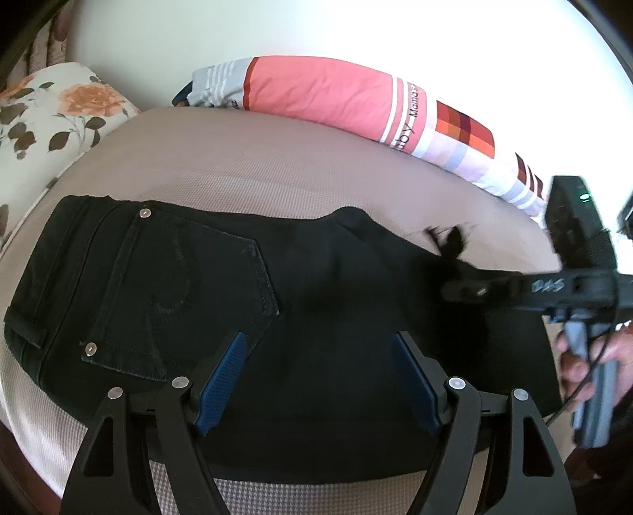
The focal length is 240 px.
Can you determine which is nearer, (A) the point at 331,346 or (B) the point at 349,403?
(B) the point at 349,403

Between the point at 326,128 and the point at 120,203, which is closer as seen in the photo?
the point at 120,203

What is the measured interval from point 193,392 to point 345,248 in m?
0.171

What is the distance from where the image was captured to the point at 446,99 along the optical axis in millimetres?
404

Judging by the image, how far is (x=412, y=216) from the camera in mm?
309

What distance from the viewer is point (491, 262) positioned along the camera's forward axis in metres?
0.304

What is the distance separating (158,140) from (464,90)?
2.122 feet

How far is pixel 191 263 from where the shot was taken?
0.154 m

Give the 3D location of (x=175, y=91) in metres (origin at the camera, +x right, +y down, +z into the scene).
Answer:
(-0.363, -0.450, 0.418)

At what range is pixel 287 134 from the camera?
375mm

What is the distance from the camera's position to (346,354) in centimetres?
16.4

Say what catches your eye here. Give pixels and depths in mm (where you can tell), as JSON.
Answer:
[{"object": "pink striped pillow", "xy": [328, 94], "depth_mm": 384}, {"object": "frayed leg hem", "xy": [451, 241]}, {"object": "beige bed", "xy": [277, 174], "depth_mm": 290}, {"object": "floral pillow", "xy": [59, 110]}]

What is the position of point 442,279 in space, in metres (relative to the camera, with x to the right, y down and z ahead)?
(0.128, 0.012, 0.225)

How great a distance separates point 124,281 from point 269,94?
1.446ft

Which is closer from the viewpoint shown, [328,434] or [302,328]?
[328,434]

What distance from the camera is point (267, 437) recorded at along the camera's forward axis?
0.117 meters

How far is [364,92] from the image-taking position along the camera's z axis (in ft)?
1.235

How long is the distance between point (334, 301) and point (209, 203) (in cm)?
16.3
